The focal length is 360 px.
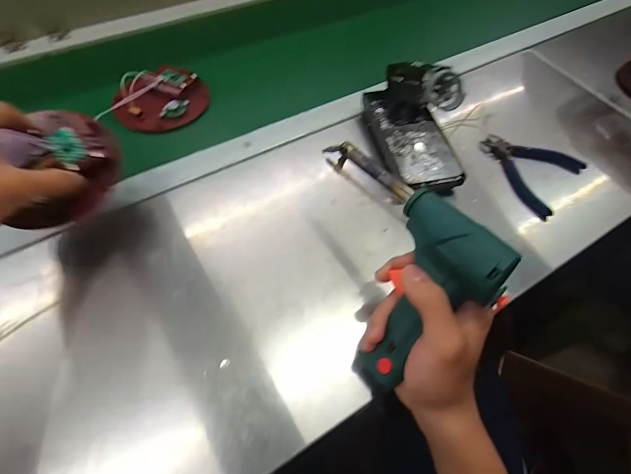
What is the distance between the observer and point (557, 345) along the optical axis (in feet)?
3.613

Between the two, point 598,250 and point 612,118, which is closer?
point 612,118

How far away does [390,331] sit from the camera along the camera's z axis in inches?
11.02

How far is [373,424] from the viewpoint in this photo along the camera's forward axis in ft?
1.448

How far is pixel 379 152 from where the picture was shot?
45.0cm

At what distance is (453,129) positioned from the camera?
1.572 feet

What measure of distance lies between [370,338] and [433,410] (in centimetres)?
6.7

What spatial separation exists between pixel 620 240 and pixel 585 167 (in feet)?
1.923

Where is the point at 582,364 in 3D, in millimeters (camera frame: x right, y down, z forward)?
(793, 378, 1036)

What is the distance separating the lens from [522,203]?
1.402 feet

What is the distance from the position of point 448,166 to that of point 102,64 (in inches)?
22.10

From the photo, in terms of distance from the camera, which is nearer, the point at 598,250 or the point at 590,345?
the point at 598,250

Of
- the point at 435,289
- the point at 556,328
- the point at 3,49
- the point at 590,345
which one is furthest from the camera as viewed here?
the point at 556,328

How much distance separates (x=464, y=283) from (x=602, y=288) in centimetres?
94.7

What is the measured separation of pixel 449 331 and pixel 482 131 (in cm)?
34.7

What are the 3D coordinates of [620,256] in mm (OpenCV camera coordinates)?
(752, 49, 856)

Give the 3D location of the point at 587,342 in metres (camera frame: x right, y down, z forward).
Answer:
(0.782, 0.303, 1.002)

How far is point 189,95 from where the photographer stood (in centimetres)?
48.7

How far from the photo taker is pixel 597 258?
0.919 m

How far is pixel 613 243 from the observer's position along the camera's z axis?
0.875 meters

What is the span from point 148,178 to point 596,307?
1.124 metres

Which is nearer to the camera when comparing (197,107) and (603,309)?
(197,107)

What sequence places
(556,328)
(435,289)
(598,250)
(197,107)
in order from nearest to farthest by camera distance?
(435,289) → (197,107) → (598,250) → (556,328)
